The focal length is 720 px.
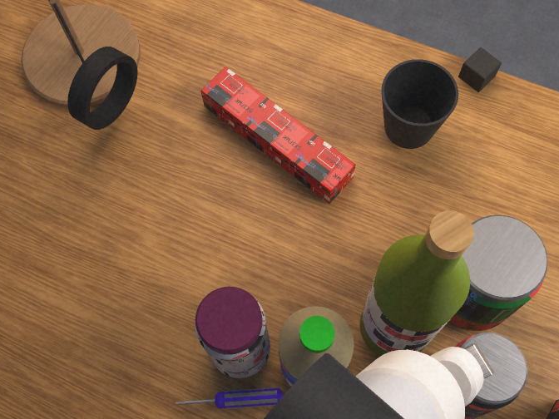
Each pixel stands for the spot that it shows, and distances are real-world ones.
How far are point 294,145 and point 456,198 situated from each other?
7.65 inches

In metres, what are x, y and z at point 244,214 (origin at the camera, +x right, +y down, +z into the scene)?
(-0.040, 0.006, 0.820)

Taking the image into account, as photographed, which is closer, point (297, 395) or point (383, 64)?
point (297, 395)

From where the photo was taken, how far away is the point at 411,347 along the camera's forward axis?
68.3cm

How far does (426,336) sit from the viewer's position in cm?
64.0

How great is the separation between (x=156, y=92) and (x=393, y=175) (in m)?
0.306

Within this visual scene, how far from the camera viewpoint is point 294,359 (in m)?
0.639

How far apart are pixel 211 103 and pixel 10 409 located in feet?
1.320

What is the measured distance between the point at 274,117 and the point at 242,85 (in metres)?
0.057

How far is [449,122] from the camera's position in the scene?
0.858m

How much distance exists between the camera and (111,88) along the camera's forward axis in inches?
33.14

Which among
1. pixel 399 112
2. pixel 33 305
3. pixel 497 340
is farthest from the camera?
pixel 399 112

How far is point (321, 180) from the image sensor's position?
2.597 feet

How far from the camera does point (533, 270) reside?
0.659 metres

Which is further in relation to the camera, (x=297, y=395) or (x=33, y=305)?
(x=33, y=305)

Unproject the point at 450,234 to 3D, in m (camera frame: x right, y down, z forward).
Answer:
(0.116, 0.017, 0.489)

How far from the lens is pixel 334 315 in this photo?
659mm
